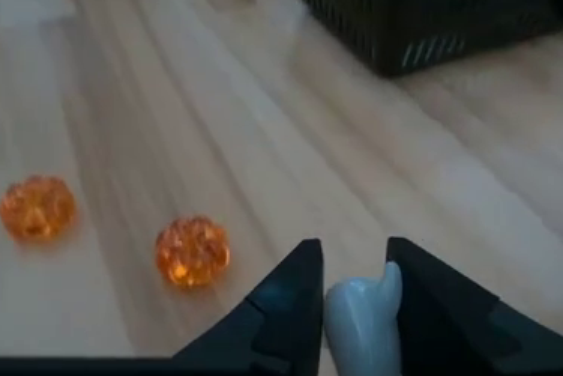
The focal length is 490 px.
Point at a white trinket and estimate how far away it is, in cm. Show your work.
Location: (364, 340)
Edge pixels: (331, 353), (400, 353)
Apparent size = 400 - 331 = 69 px
True size ~ 1.3 cm
Depth = focal length * true size / apparent size = 490 * 1.3 / 69 = 9.2 cm
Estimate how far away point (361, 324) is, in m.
0.090
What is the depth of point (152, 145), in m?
0.197
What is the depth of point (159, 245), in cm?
15.4
